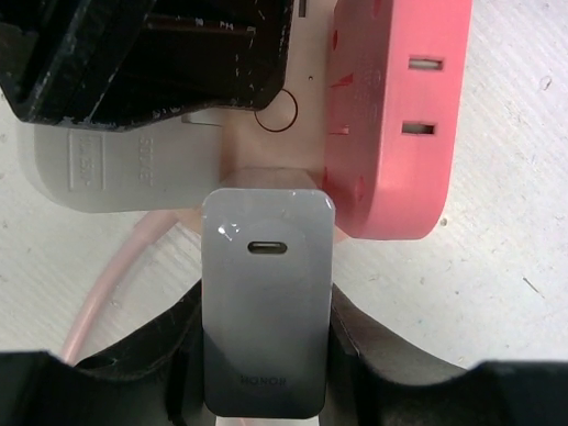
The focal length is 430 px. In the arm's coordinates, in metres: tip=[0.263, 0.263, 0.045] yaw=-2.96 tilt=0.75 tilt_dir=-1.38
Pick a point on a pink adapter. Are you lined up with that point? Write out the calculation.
Pink adapter: at (398, 48)
Where the gripper would land if lowered straight down: (267, 282)
Error right in the picture ≈ 0.029 m
Error up in the picture ≈ 0.063 m
Picture right, in the arm's axes = (cos(yaw), sin(yaw)) = (cos(-2.96), sin(-2.96)) = (-0.984, -0.181)
Picture up, in the arm's axes = (-sin(yaw), cos(yaw)) = (0.181, -0.984)
Move = error right · picture right + error up · picture up = 0.029 · (-0.984, -0.181) + 0.063 · (0.181, -0.984) = (-0.017, -0.067) m
Goal = tip + move = (0.263, 0.263) + (-0.017, -0.067) = (0.246, 0.196) m
Distance to move = √((-0.017)² + (-0.067)²) = 0.069 m
Lined up (within 0.02 m)? 0.069 ≥ 0.02, so no
